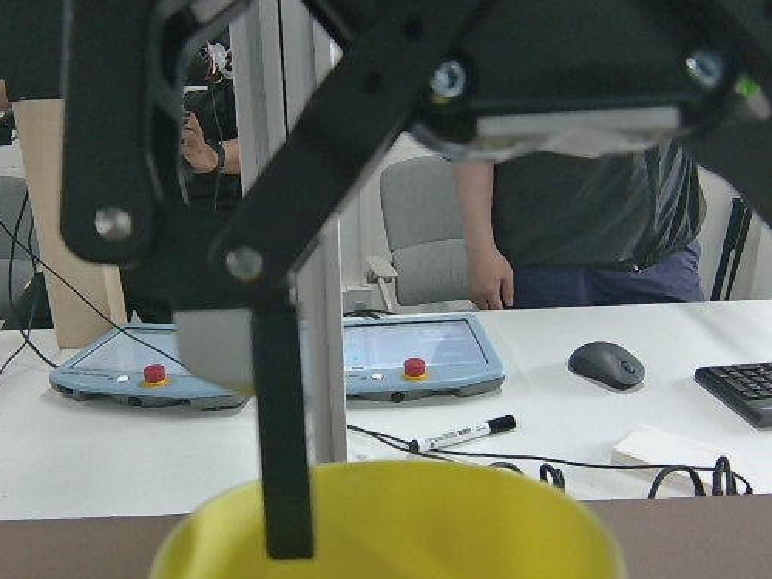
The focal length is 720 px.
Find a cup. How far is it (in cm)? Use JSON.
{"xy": [389, 578], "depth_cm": 14.5}
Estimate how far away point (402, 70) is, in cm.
11.3
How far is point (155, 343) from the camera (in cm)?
111.0
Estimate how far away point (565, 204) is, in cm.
131.2
